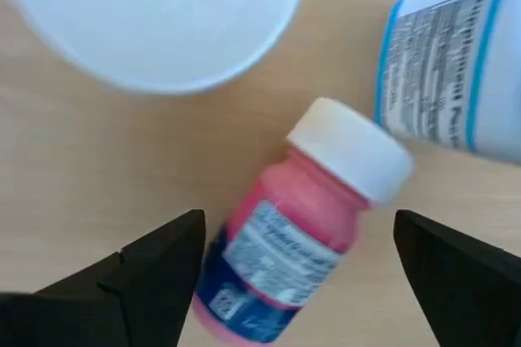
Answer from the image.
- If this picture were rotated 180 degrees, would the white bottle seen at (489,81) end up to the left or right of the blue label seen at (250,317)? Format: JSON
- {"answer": "left"}
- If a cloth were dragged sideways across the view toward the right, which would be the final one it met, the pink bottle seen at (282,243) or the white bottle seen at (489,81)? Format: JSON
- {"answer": "the white bottle"}
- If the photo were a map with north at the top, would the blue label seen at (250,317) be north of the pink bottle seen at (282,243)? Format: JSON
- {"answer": "no"}
